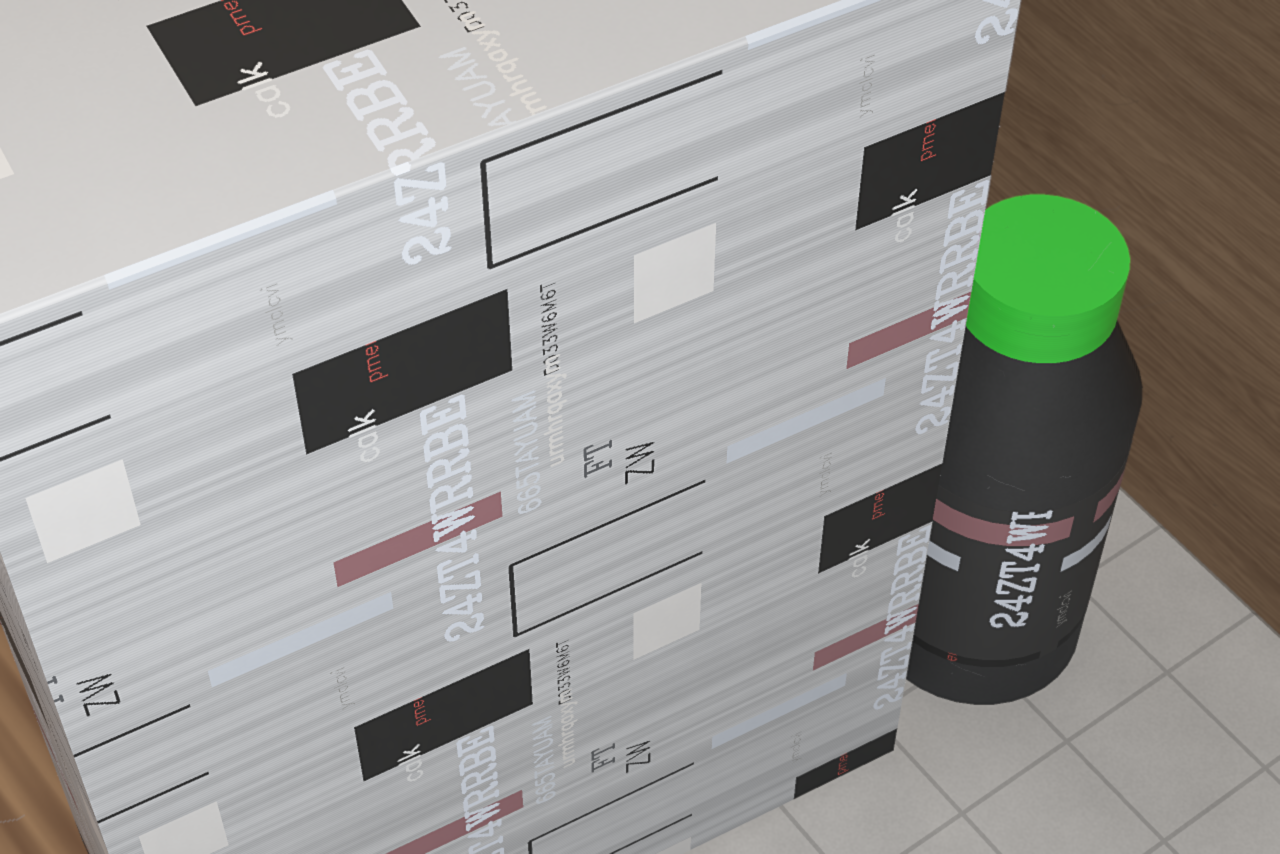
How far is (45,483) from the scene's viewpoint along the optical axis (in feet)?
0.998

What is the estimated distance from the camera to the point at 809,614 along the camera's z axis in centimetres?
43.3

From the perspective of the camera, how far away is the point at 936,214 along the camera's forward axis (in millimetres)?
361

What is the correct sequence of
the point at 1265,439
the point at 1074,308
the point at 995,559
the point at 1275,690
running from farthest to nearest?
1. the point at 1265,439
2. the point at 1275,690
3. the point at 995,559
4. the point at 1074,308

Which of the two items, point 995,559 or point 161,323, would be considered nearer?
point 161,323

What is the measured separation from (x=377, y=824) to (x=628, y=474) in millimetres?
85

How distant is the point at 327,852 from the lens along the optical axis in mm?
408

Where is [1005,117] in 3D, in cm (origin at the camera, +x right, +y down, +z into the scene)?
(26.2, -22.2, 168.6)

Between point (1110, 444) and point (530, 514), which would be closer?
point (530, 514)

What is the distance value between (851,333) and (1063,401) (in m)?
0.075

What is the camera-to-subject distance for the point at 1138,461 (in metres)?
1.491

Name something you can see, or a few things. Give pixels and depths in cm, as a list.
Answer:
- bottle (1028, 454): 43.8 cm

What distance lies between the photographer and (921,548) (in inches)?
17.18

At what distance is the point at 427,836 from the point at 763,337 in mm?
120

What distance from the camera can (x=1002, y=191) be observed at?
1.640 metres

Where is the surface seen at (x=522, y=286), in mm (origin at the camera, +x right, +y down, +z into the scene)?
(-16, -19, 324)

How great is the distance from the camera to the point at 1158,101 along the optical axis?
66.79 inches

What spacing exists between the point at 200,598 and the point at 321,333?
51 millimetres
